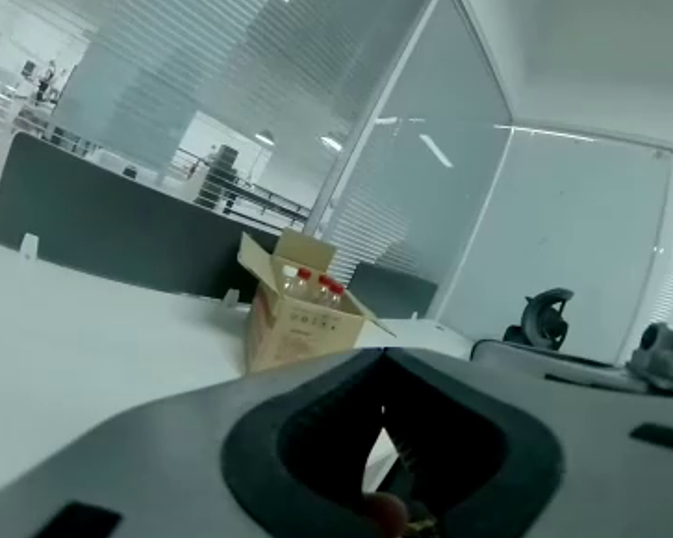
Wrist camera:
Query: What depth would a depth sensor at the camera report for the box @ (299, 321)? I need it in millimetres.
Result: 546 millimeters
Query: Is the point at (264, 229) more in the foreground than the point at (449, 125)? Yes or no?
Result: Yes
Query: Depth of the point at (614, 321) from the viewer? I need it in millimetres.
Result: 1156 millimeters
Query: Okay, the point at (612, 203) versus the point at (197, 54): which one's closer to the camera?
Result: The point at (197, 54)
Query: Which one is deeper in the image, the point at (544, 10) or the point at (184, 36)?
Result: The point at (544, 10)
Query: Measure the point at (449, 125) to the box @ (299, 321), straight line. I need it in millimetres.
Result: 1242 millimeters
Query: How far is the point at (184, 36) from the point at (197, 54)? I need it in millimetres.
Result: 58 millimeters
